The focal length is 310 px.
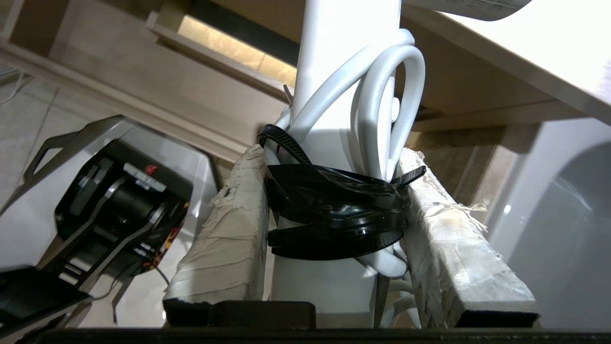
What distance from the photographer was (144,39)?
81.9cm

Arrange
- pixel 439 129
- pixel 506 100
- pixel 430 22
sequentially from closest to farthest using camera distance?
1. pixel 430 22
2. pixel 506 100
3. pixel 439 129

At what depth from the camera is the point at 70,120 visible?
1.043 meters

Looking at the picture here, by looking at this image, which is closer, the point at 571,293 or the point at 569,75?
the point at 569,75

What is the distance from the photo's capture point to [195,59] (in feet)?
2.756

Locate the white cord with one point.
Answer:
(381,96)

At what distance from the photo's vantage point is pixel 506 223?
60.1 cm

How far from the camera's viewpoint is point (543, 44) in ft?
1.123

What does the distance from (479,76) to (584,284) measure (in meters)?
0.930

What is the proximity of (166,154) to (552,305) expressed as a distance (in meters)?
1.293

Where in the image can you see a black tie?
[334,215]

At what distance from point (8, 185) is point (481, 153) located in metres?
1.436

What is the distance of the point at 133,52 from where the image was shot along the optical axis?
0.820 metres

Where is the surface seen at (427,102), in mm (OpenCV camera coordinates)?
(260, -151, 651)

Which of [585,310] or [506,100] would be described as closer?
[506,100]

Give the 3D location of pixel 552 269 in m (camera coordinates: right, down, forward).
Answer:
(0.816, 0.321, 1.001)

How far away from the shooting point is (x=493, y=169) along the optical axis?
620mm

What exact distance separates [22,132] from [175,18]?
0.712 metres

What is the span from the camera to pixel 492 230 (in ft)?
1.971
